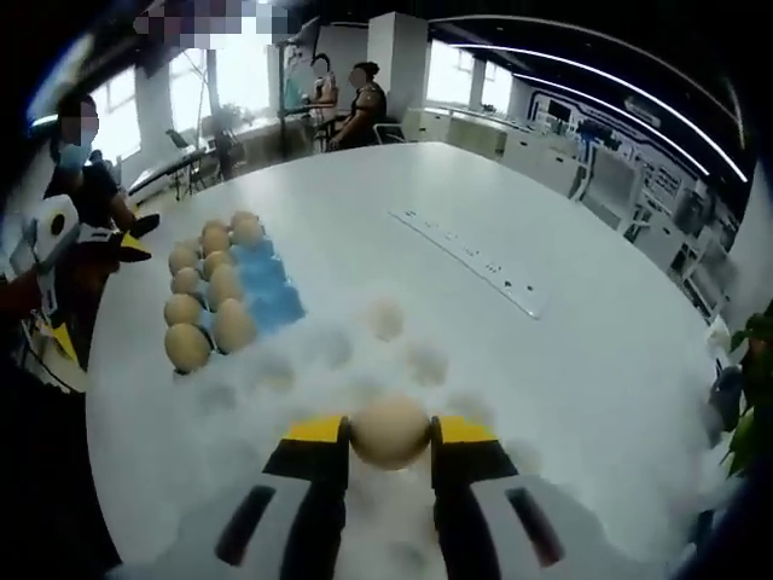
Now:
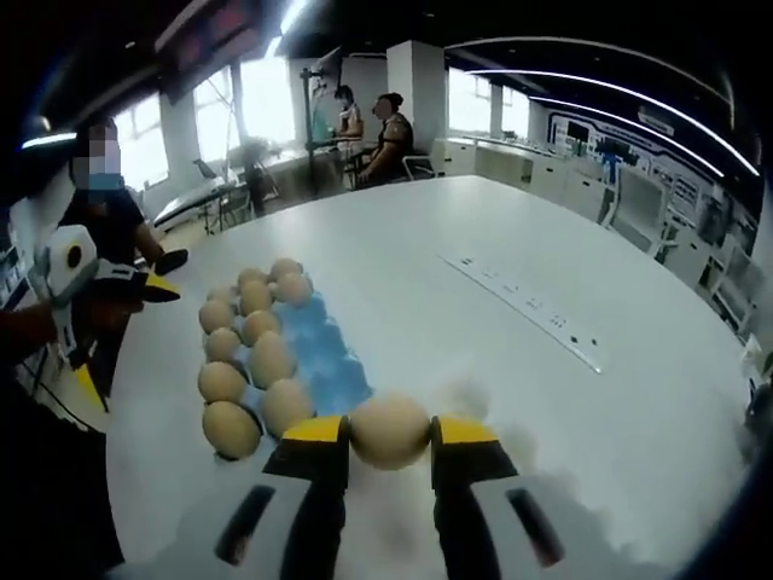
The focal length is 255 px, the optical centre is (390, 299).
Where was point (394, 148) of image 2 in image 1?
[366, 115]
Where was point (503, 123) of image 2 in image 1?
[482, 97]
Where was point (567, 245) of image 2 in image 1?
[519, 207]
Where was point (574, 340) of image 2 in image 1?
[508, 284]
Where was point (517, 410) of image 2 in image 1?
[433, 332]
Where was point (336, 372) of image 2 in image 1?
[276, 297]
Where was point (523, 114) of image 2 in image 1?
[505, 90]
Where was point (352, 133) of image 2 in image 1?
[325, 100]
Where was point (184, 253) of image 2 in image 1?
[156, 217]
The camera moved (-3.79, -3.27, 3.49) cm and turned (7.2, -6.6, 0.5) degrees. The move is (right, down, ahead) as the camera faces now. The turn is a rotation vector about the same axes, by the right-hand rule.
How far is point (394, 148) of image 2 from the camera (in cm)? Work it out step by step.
Match in image 1: (366, 115)
Lens distortion: too large to triangulate
Depth by eye ≈ 180.3 cm
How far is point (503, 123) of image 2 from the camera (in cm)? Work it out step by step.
Match in image 1: (482, 97)
Lens distortion: too large to triangulate
Depth by eye ≈ 446.7 cm
